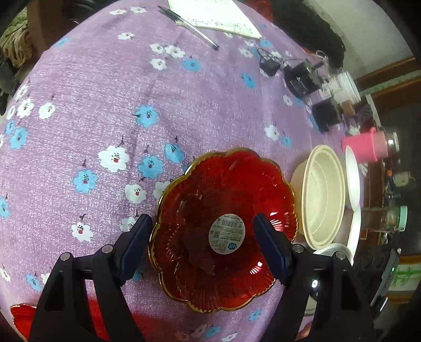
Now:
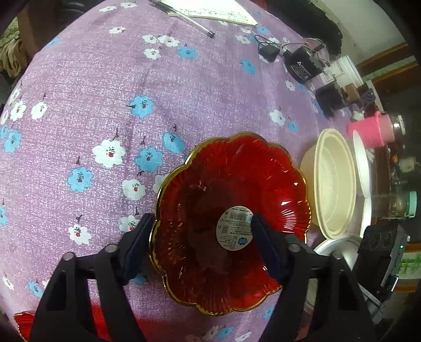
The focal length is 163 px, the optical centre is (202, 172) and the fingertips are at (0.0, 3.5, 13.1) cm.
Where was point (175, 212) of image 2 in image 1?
[173, 217]
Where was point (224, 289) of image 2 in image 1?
[213, 289]
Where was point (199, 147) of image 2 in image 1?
[198, 160]
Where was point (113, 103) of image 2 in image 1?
[119, 111]
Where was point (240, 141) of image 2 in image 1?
[235, 156]
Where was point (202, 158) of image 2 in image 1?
[200, 170]
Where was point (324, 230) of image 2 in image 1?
[309, 241]
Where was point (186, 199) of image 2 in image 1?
[183, 206]
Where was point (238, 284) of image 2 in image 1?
[227, 285]
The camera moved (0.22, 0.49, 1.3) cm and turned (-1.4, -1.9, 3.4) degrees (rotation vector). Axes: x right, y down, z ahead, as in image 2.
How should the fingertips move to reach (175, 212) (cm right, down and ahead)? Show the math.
In image 1: (173, 217)
Lens distortion: small
Without the rotation = (173, 217) rotated by (1.4, 1.9, -3.4) degrees = (181, 214)
Parallax in x = 181 - 175 = 6 px, too small to triangulate
Estimated depth: about 11.1 cm
Right of the camera = (x - centre x) * depth / focal length = (175 - 202) * 11.1 / 163 = -1.8 cm
Down from the camera = (y - centre y) * depth / focal length = (212 - 172) * 11.1 / 163 = 2.7 cm
From the fingertips = (right, down, depth) - fingertips = (-1.8, 2.7, 11.1) - (0.0, 3.5, 13.1) = (-1.8, -0.8, -2.0) cm
Would the fingertips close on that exact spot? maybe
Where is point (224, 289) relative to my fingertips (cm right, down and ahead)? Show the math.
In image 1: (213, 289)
Lens distortion: too large to triangulate
Estimated depth: about 11.9 cm
Right of the camera: about 2.0 cm
Down from the camera: about 10.7 cm
From the fingertips = (right, down, depth) - fingertips = (2.0, 10.7, 11.9) - (0.0, 3.5, 13.1) = (2.0, 7.2, -1.2) cm
Would the fingertips close on that exact spot? no
